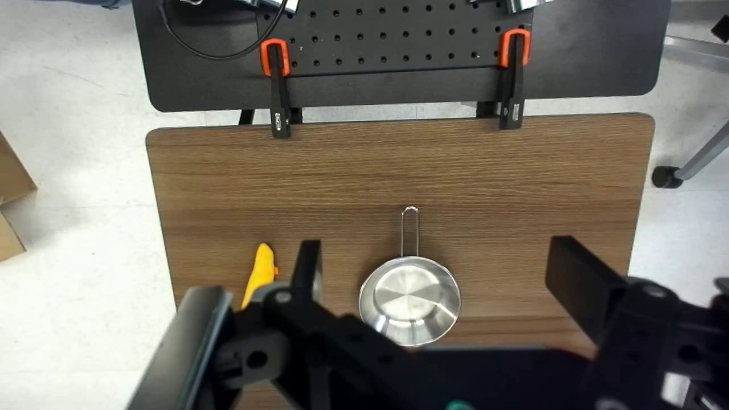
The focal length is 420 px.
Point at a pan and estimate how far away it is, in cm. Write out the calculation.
Pixel: (409, 297)
Edge pixels: (383, 263), (461, 305)
Span in pixels = √((461 − 383)² + (305 − 263)²) = 89 px
Physical span ≈ 11.6 cm
Depth = focal length × physical span ÷ span in pixels = 420 × 11.6 ÷ 89 = 54.7 cm
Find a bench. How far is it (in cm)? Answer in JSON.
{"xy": [398, 89], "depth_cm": 49.2}
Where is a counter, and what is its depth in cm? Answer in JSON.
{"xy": [484, 183], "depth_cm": 53.0}
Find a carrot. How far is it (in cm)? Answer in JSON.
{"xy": [260, 274], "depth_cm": 52.3}
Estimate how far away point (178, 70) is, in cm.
49.1
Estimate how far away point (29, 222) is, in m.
1.350
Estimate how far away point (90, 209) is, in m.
1.332
